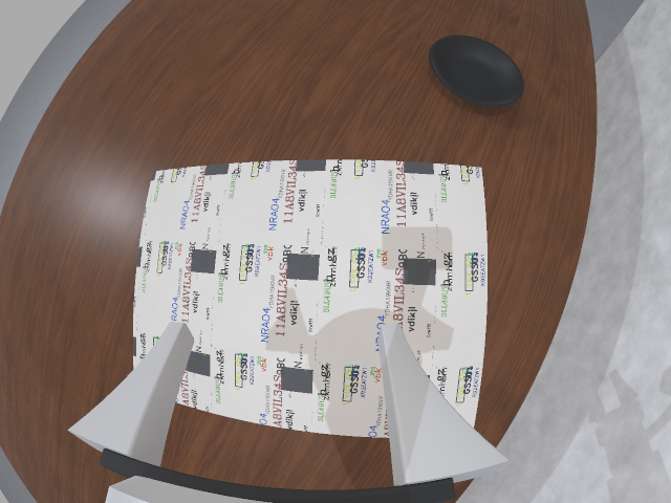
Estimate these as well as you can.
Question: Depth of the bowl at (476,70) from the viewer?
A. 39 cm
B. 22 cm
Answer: B

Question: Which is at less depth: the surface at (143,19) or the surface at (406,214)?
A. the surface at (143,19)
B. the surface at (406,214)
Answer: B

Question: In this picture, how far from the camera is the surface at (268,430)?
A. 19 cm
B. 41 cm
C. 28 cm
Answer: A

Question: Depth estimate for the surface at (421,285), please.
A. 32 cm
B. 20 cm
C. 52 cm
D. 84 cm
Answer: B

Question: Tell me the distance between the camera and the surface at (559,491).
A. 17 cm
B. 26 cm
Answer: B

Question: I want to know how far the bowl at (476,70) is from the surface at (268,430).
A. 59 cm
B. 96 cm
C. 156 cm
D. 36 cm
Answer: D

